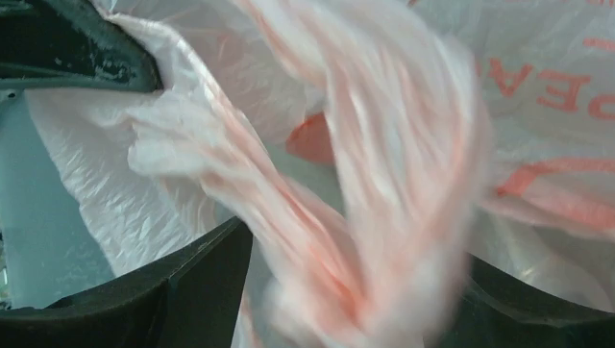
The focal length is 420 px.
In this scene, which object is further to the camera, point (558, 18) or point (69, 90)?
point (558, 18)

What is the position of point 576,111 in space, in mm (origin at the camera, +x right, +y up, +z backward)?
(144, 33, -211)

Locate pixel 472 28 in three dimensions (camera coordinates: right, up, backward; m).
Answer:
(0.099, 0.088, -0.243)

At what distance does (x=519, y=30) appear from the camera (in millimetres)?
232

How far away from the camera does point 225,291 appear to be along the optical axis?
122 mm

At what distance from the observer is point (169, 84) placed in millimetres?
136

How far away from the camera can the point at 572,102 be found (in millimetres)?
213

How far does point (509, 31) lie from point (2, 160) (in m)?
0.79

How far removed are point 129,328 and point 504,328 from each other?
2.32 inches

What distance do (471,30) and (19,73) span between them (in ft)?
0.73

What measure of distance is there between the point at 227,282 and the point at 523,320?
0.09 metres

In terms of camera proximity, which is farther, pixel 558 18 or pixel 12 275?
pixel 12 275

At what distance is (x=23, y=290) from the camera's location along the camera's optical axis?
636mm

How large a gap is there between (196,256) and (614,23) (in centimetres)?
24.1

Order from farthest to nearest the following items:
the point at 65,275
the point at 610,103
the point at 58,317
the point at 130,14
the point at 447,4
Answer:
the point at 65,275 → the point at 447,4 → the point at 610,103 → the point at 130,14 → the point at 58,317

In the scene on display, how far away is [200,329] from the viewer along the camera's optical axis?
0.10m

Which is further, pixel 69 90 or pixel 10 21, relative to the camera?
pixel 69 90

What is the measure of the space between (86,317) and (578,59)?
24.9 cm

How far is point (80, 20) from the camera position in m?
0.12

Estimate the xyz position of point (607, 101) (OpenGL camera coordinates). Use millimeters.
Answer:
(158, 38, -205)

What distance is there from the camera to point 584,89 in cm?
21.0

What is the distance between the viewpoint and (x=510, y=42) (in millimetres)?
232

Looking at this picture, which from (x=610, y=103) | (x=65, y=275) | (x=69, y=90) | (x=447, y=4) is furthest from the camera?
(x=65, y=275)
